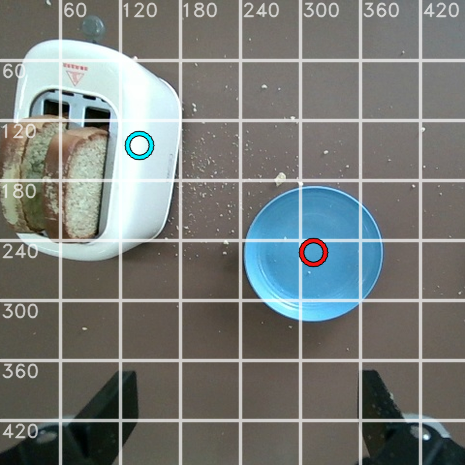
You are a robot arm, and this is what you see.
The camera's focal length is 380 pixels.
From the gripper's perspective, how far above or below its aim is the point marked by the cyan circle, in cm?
up: 13.6cm
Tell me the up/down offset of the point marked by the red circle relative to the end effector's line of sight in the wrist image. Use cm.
up: 0.5cm
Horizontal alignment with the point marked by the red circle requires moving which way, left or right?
right
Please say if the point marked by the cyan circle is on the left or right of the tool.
left
